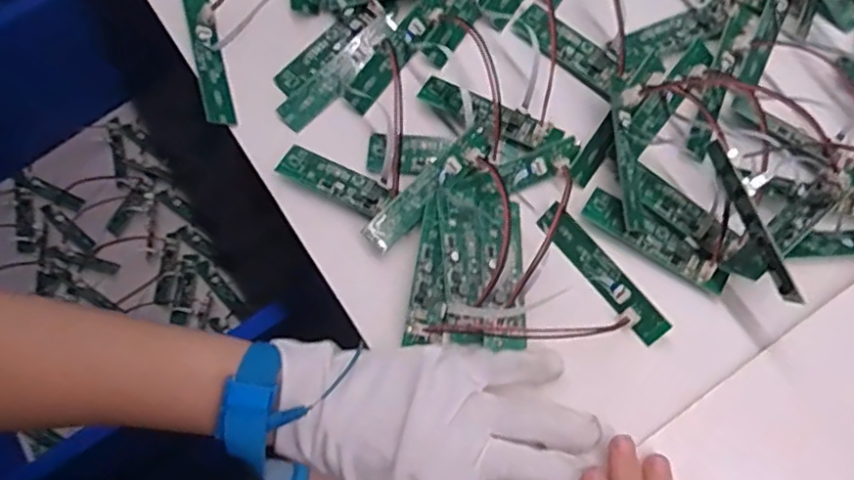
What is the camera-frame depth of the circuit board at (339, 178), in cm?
34.8
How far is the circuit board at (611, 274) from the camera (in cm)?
32.8
